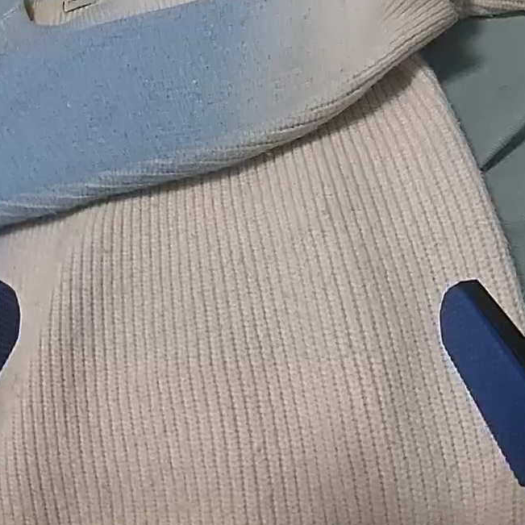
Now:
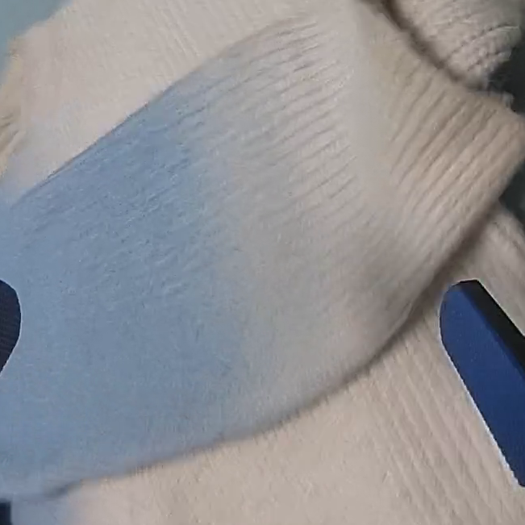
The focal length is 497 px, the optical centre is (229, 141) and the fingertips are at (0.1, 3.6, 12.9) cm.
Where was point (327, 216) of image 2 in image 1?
[327, 54]
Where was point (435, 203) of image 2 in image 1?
[396, 31]
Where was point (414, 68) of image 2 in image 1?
out of view
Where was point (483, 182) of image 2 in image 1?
[424, 25]
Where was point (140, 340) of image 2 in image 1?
[152, 110]
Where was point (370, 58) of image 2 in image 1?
out of view
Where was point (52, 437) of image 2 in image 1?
[8, 184]
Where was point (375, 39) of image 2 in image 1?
out of view
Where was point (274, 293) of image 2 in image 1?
[276, 85]
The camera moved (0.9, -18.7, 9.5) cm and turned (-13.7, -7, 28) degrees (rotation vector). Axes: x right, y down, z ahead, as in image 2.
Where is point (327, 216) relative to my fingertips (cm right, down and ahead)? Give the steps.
In image 1: (327, 54)
Lens distortion: small
With the camera's turn undone = (327, 54) rotated by (13.7, 7, -28) degrees = (311, -133)
Disparity in y = -133 - 216 = -349 px
Pixels from centre = -133 - 141 = -274 px
Depth = (focal length * move down - pixels from centre * move ahead) / disparity = (497 * (-18.7) - (-274) * 9.5) / (-349) = (-9293.9 - (-2603)) / (-349) = -6690.9 / (-349) = 19.2 cm
Right of the camera ≈ 3.9 cm
Down from the camera ≈ 3.0 cm
Offset = (right, down, depth) - fingertips = (3.9, 3.0, 19.2) - (0.1, 3.6, 12.9) = (3.8, -0.6, 6.3) cm
Is that point where the fingertips would close? no
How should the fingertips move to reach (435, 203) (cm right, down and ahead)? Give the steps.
In image 1: (396, 31)
Lens distortion: large, but it mostly cancels out here
With the camera's turn undone = (396, 31) rotated by (13.7, 7, -28) degrees = (372, -202)
Disparity in y = -202 - 203 = -405 px
Pixels from centre = -202 - 141 = -343 px
Depth = (focal length * move down - pixels from centre * move ahead) / disparity = (497 * (-18.7) - (-343) * 9.5) / (-405) = (-9293.9 - (-3258.5)) / (-405) = -6035.4 / (-405) = 14.9 cm
Right of the camera ≈ 6.6 cm
Down from the camera ≈ 2.0 cm
Offset = (right, down, depth) - fingertips = (6.6, 2.0, 14.9) - (0.1, 3.6, 12.9) = (6.5, -1.6, 2.0) cm
Is that point where the fingertips would close? no
